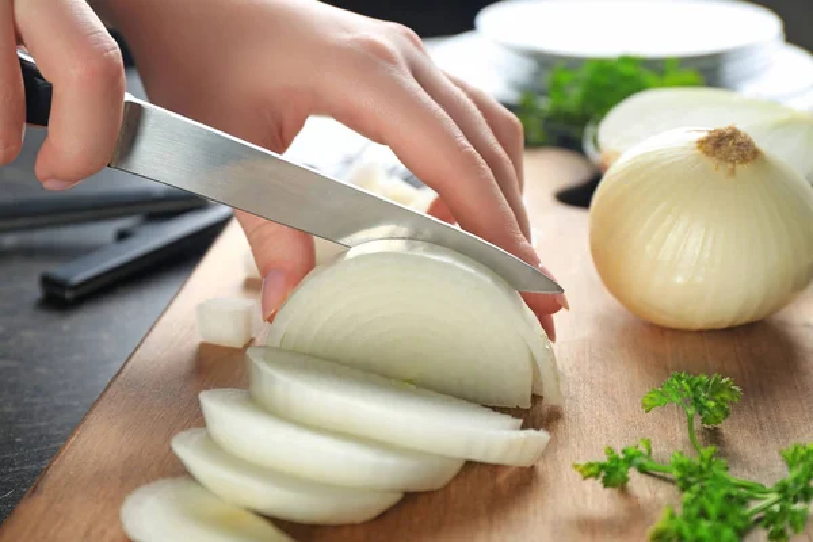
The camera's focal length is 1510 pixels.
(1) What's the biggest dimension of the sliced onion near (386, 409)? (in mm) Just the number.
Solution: 81
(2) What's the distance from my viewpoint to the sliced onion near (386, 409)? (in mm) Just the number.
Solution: 401
